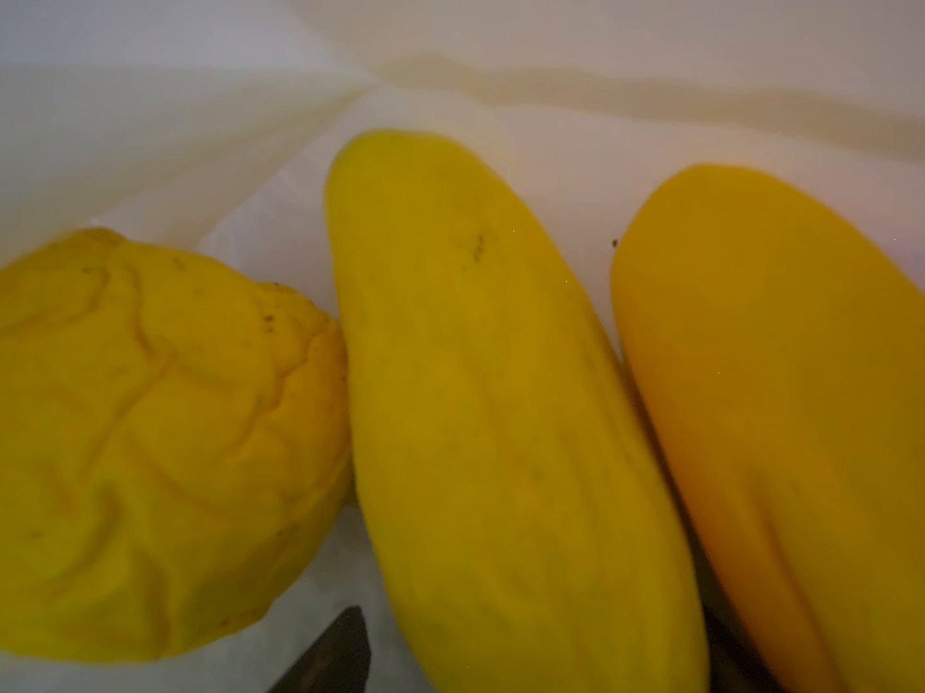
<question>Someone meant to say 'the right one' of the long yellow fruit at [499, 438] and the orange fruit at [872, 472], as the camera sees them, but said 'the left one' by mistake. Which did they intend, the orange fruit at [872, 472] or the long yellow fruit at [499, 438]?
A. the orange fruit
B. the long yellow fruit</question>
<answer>A. the orange fruit</answer>
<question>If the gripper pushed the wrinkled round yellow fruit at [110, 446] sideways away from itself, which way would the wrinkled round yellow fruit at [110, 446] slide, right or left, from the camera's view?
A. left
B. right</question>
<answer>A. left</answer>
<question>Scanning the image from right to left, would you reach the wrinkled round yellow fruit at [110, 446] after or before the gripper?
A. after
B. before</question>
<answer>A. after</answer>
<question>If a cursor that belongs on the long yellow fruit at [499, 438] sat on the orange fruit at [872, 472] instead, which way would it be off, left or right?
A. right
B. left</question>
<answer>A. right</answer>
